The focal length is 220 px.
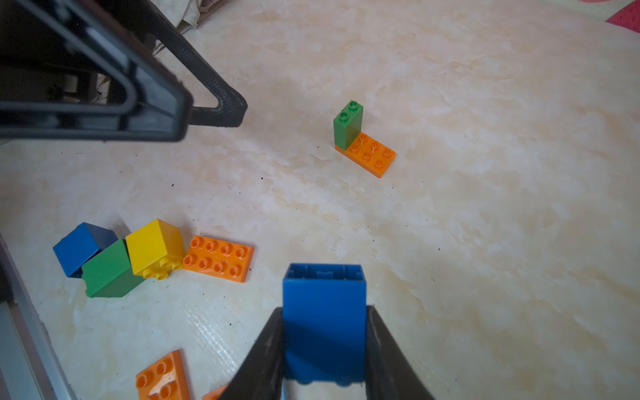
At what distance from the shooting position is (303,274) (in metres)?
0.088

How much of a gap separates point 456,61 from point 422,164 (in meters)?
0.171

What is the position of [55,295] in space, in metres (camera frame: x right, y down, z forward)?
(-0.269, 0.097, 0.227)

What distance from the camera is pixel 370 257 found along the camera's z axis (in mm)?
219

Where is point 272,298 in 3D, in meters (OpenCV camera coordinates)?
(-0.046, 0.092, 0.211)

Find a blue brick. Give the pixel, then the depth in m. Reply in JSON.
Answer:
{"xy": [325, 294], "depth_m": 0.081}

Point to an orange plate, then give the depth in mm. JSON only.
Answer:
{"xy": [372, 156], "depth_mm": 252}

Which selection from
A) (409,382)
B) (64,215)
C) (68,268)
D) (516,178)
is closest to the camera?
(409,382)

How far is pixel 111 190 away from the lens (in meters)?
0.272

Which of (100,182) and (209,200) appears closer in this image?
(209,200)

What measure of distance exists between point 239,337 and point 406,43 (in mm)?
409

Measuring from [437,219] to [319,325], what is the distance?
19.0cm

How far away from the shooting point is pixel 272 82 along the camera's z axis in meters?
0.323

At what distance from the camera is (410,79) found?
30.7cm

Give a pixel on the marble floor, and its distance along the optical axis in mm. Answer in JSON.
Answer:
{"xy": [484, 207], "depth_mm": 230}

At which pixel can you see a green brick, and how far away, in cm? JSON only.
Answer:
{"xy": [347, 125], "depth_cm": 22.8}

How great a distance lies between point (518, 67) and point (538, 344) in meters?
0.312

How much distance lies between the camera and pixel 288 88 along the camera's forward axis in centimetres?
31.7

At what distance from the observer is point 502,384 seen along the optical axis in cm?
17.4

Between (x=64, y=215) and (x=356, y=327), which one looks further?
(x=64, y=215)

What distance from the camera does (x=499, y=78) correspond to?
0.973 feet
